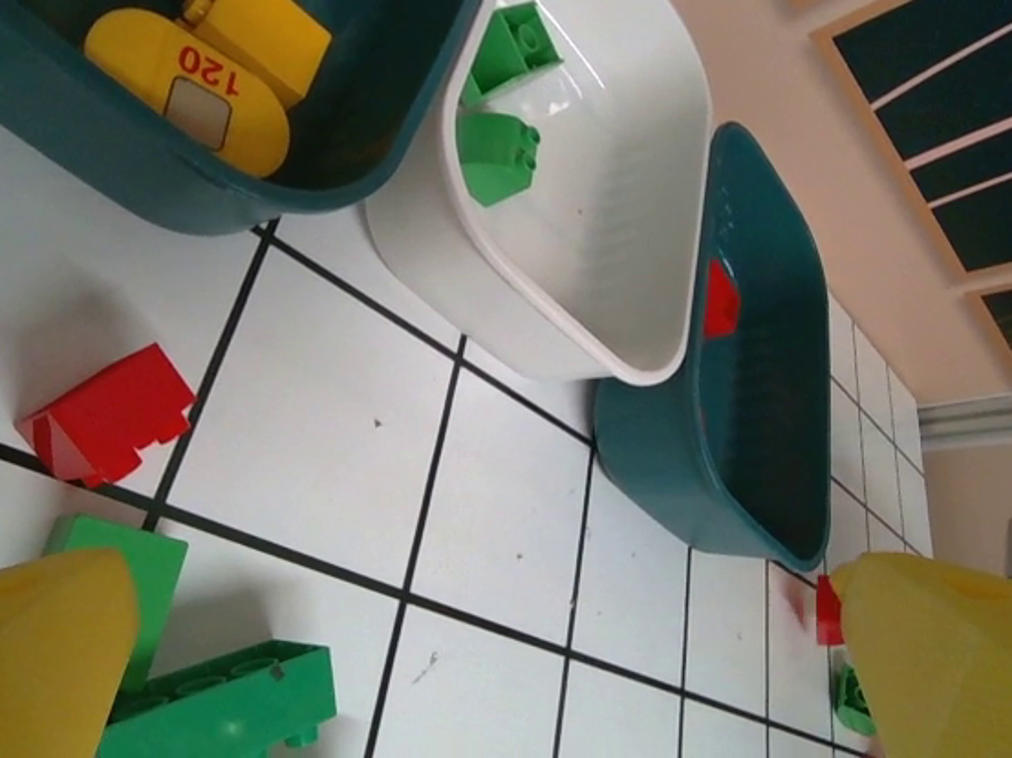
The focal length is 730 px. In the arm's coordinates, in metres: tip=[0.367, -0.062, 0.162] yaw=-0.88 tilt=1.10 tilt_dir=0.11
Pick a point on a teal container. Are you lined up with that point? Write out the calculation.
Teal container: at (61, 108)
Spot straight below the gripper: (69, 594)
Gap right in the image ~ -0.039 m
Gap up in the image ~ 0.111 m
Image right, in the arm's axes = (cos(yaw), sin(yaw)) = (cos(-0.88), sin(-0.88)) = (0.637, -0.771)
Image up, in the arm's axes = (-sin(yaw), cos(yaw)) = (0.771, 0.637)
Move = gap right * image right + gap up * image up = -0.039 * (0.637, -0.771) + 0.111 * (0.771, 0.637) = (0.061, 0.101) m
New position = tip + move = (0.367, -0.062) + (0.061, 0.101) = (0.428, 0.039) m
Distance to move = sqrt(0.061**2 + 0.101**2) = 0.118 m
Lined up (within 0.02 m)? 0.118 >= 0.02, so no
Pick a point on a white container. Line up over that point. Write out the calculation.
White container: at (628, 154)
Spot straight below the gripper: (69, 594)
Gap right in the image ~ 0.256 m
Gap up in the image ~ 0.252 m
Image right, in the arm's axes = (cos(yaw), sin(yaw)) = (cos(-0.88), sin(-0.88)) = (0.637, -0.771)
Image up, in the arm's axes = (-sin(yaw), cos(yaw)) = (0.771, 0.637)
Move = gap right * image right + gap up * image up = 0.256 * (0.637, -0.771) + 0.252 * (0.771, 0.637) = (0.357, -0.037) m
New position = tip + move = (0.367, -0.062) + (0.357, -0.037) = (0.724, -0.099) m
Distance to move = sqrt(0.357**2 + (-0.037)**2) = 0.359 m
Already lined up (within 0.02 m)? 0.359 >= 0.02, so no
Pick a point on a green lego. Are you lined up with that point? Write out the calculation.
Green lego: at (496, 158)
Spot straight below the gripper: (69, 594)
Gap right in the image ~ 0.130 m
Gap up in the image ~ 0.184 m
Image right, in the arm's axes = (cos(yaw), sin(yaw)) = (cos(-0.88), sin(-0.88)) = (0.637, -0.771)
Image up, in the arm's axes = (-sin(yaw), cos(yaw)) = (0.771, 0.637)
Move = gap right * image right + gap up * image up = 0.130 * (0.637, -0.771) + 0.184 * (0.771, 0.637) = (0.225, 0.017) m
New position = tip + move = (0.367, -0.062) + (0.225, 0.017) = (0.592, -0.045) m
Distance to move = sqrt(0.225**2 + 0.017**2) = 0.226 m
Lined up (within 0.02 m)? 0.226 >= 0.02, so no
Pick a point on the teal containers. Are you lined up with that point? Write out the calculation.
Teal containers: at (381, 44)
Spot straight below the gripper: (69, 594)
Gap right in the image ~ 0.069 m
Gap up in the image ~ 0.212 m
Image right, in the arm's axes = (cos(yaw), sin(yaw)) = (cos(-0.88), sin(-0.88)) = (0.637, -0.771)
Image up, in the arm's axes = (-sin(yaw), cos(yaw)) = (0.771, 0.637)
Move = gap right * image right + gap up * image up = 0.069 * (0.637, -0.771) + 0.212 * (0.771, 0.637) = (0.207, 0.082) m
New position = tip + move = (0.367, -0.062) + (0.207, 0.082) = (0.574, 0.020) m
Distance to move = sqrt(0.207**2 + 0.082**2) = 0.223 m
Lined up (within 0.02 m)? 0.223 >= 0.02, so no
